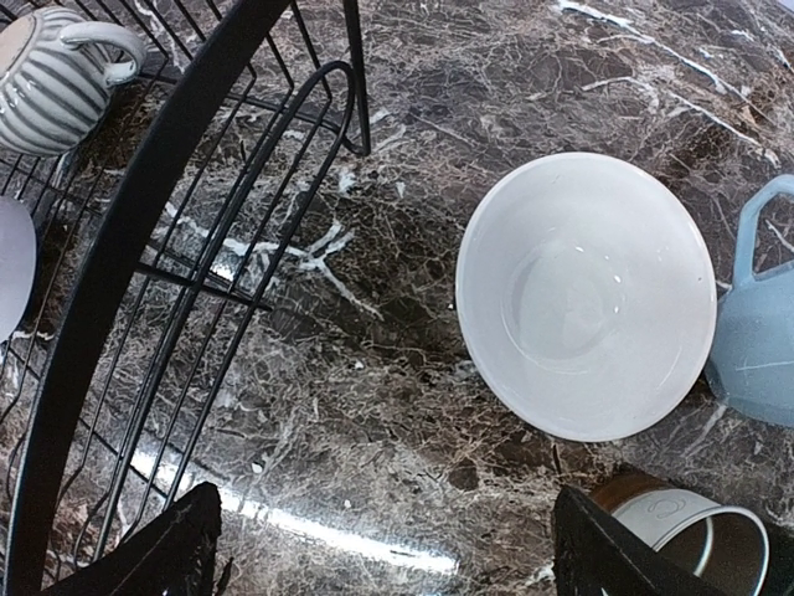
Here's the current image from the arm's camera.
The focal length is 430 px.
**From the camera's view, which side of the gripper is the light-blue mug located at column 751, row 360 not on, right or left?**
Left

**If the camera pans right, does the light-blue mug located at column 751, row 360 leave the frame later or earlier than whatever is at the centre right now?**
Later

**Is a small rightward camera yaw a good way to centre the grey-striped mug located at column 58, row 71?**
No

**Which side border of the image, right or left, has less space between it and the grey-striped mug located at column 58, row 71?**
Left

